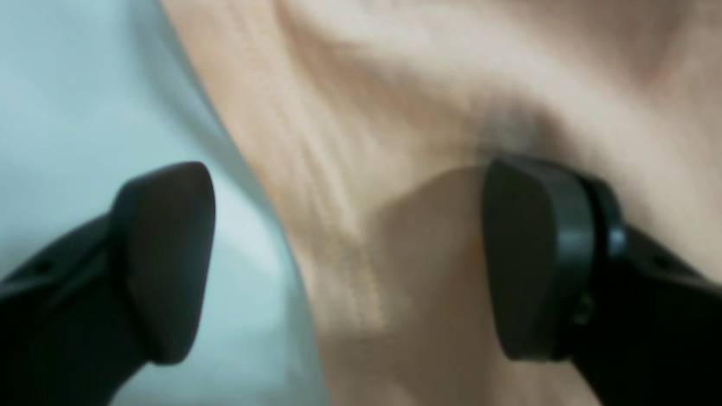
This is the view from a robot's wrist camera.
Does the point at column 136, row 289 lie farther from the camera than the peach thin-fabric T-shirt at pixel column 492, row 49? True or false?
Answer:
false
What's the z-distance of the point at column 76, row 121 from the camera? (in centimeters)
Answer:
15.7 centimeters
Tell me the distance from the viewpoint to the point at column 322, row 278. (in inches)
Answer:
5.3 inches
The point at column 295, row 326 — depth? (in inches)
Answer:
5.7 inches
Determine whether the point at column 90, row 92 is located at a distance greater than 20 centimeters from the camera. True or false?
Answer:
false
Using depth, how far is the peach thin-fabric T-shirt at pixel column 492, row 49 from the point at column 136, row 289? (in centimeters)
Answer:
9.8 centimeters
